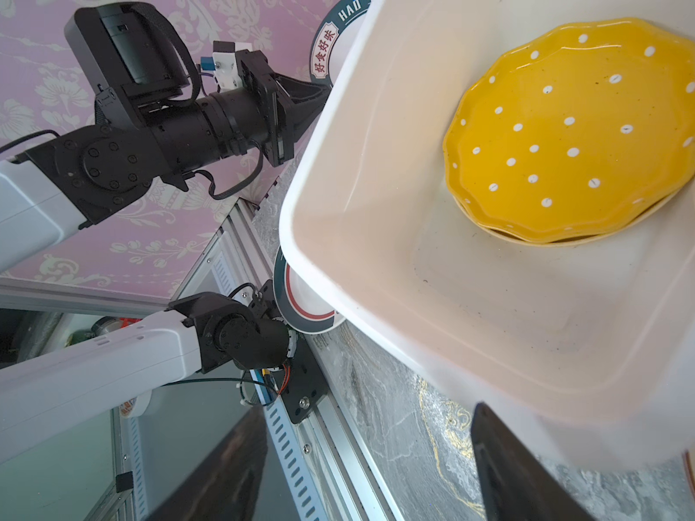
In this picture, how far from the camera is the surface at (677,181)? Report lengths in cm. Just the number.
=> 18.8
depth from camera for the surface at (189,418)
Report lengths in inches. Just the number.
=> 21.7
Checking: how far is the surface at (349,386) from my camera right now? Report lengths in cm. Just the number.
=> 36.5
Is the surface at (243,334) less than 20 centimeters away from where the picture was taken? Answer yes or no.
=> no
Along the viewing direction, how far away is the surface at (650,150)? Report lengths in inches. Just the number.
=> 8.2
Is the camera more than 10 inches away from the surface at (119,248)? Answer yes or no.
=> yes
